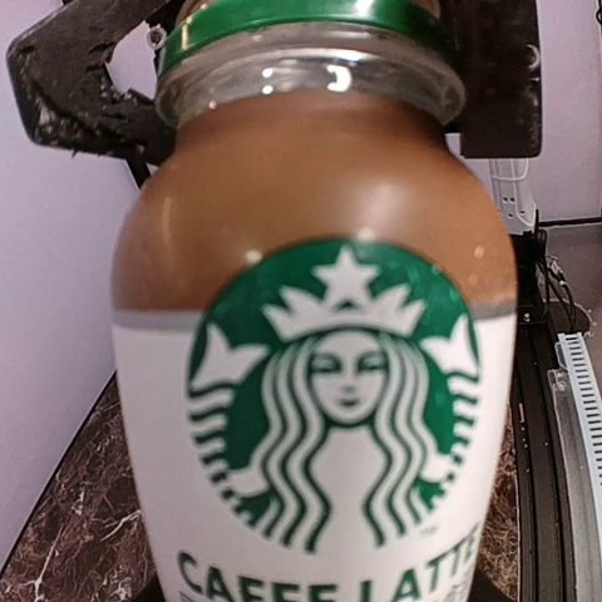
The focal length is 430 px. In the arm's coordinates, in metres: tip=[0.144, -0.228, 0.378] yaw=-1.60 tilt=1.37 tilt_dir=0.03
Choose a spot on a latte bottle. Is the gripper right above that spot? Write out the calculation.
Latte bottle: at (314, 281)
Spot straight below the gripper: (318, 530)
Error right in the image ≈ 0.017 m
Error up in the image ≈ -0.004 m
Image right, in the arm's axes = (cos(yaw), sin(yaw)) = (cos(-1.60), sin(-1.60)) = (-0.029, -1.000)
Image up, in the arm's axes = (-sin(yaw), cos(yaw)) = (1.000, -0.029)
Move = error right · image right + error up · image up = 0.017 · (-0.029, -1.000) + (-0.004) · (1.000, -0.029) = (-0.004, -0.017) m
Goal = tip + move = (0.144, -0.228) + (-0.004, -0.017) = (0.140, -0.245) m
Length of the move = √((-0.004)² + (-0.017)²) = 0.017 m
Lined up (within 0.02 m)? 0.017 < 0.02, so yes
